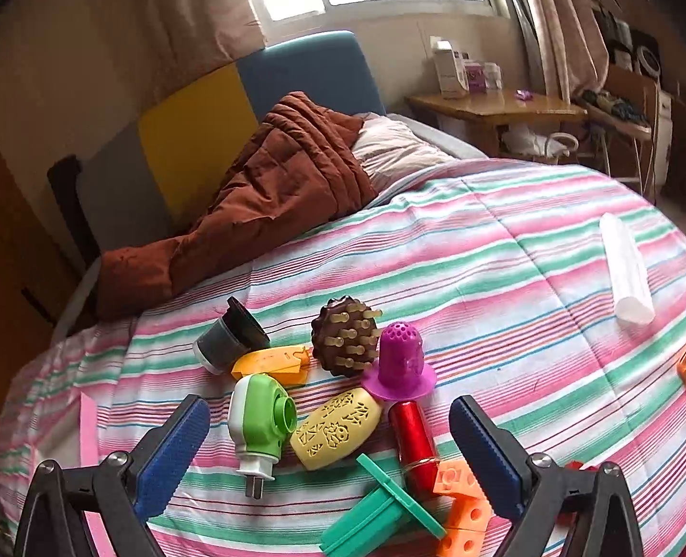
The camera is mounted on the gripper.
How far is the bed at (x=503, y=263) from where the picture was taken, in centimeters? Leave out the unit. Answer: 27.0
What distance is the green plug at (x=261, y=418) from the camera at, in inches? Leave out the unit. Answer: 6.6
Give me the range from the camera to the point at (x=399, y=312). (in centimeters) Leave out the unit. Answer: 26.5
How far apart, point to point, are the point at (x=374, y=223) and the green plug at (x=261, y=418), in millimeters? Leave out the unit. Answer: 272
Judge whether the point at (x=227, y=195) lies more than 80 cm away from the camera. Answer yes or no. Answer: no
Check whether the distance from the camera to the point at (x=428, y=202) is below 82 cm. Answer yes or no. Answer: yes
